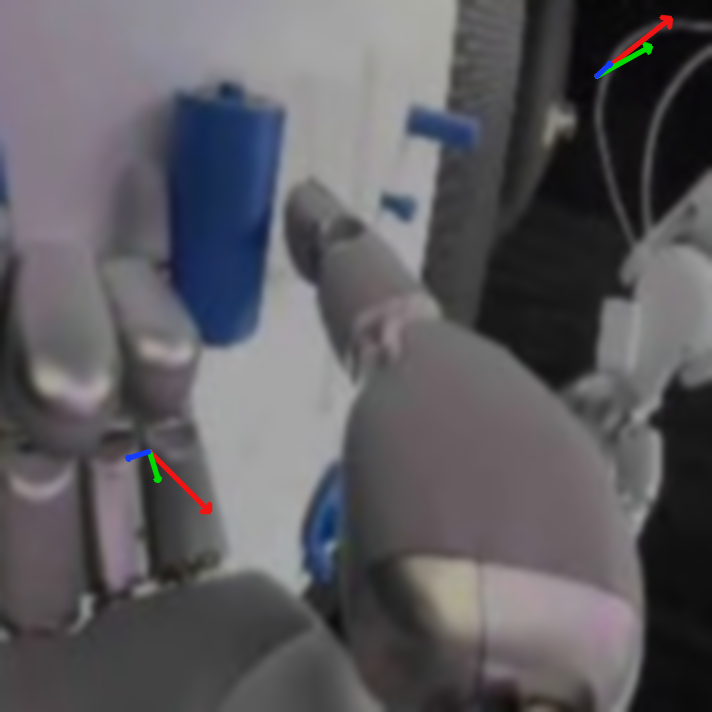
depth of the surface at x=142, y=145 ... 0.123m
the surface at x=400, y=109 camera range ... 0.280m
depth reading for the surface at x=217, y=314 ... 0.133m
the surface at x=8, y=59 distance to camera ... 0.080m
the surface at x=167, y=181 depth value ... 0.136m
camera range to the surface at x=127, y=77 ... 0.111m
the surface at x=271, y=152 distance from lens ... 0.123m
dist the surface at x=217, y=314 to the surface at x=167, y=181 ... 0.039m
